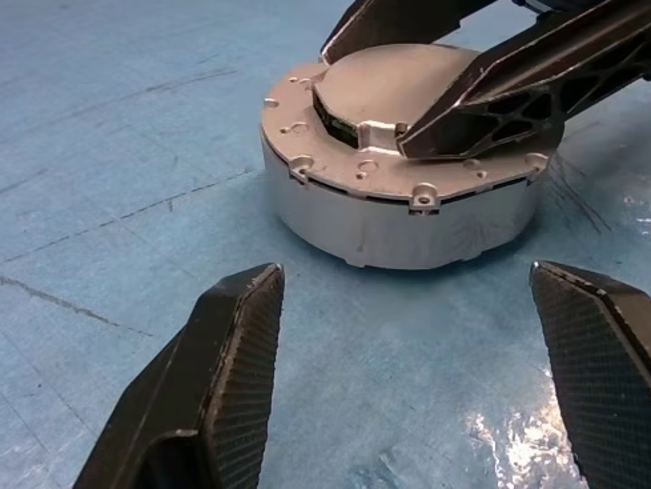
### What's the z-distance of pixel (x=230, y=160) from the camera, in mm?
210

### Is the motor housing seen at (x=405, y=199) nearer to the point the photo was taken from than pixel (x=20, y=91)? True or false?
True

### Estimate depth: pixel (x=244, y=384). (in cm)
7.8

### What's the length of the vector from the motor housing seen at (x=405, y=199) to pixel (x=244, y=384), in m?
0.074

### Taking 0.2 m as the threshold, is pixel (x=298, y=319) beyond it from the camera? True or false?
False

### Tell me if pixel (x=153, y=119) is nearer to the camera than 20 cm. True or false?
False

